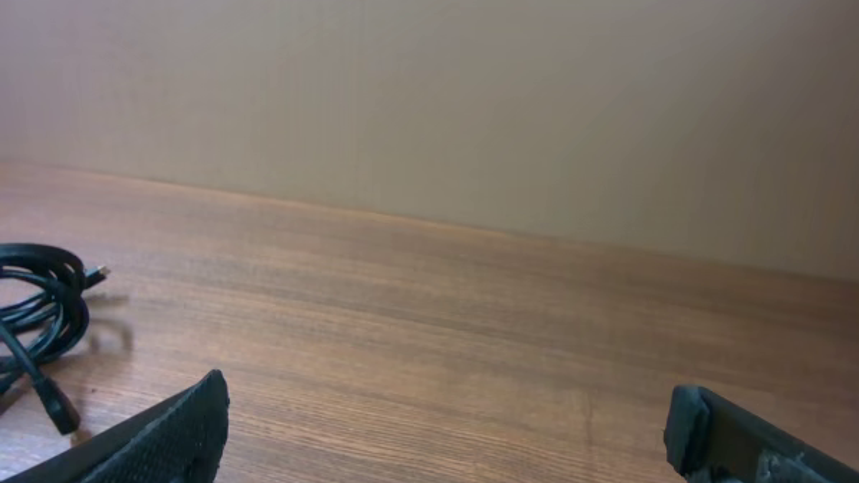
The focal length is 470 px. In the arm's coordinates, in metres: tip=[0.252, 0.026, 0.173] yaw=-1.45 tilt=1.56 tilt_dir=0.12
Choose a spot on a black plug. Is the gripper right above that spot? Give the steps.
Black plug: pixel (59, 407)
Where the gripper would land: below the picture
Error right in the picture ≈ -0.229 m
Error up in the picture ≈ 0.138 m
Picture right, in the arm's axes = (cos(yaw), sin(yaw)) = (cos(-1.45), sin(-1.45)) = (0.121, -0.993)
Picture up, in the arm's axes = (-sin(yaw), cos(yaw)) = (0.993, 0.121)
Move = error right * picture right + error up * picture up = -0.229 * (0.121, -0.993) + 0.138 * (0.993, 0.121) = (0.109, 0.244) m
New position = tip + move = (0.252, 0.026) + (0.109, 0.244) = (0.361, 0.270) m
Distance to move = sqrt(0.109^2 + 0.244^2) = 0.267 m
Lined up (within 0.02 m)? 0.267 >= 0.02, so no
